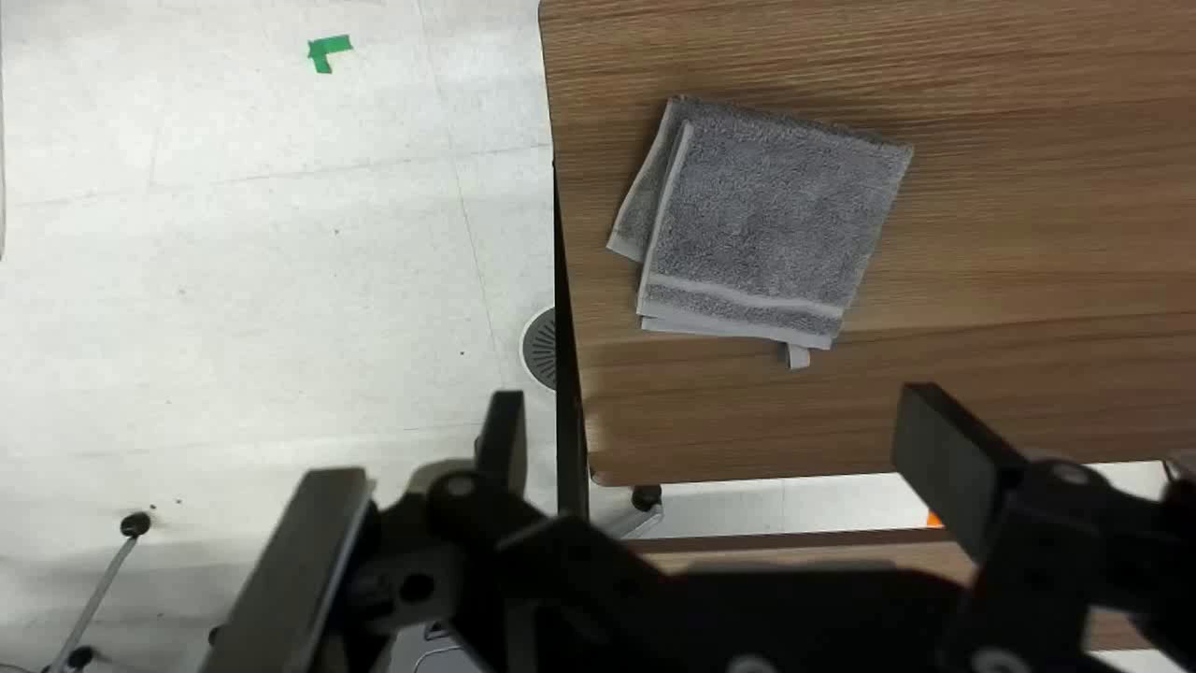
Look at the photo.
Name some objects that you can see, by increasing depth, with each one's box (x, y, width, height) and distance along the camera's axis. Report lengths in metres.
gray towel: [609, 98, 303, 251], 0.555 m
green tape: [307, 35, 46, 39], 1.173 m
round metal floor drain: [521, 308, 36, 83], 1.485 m

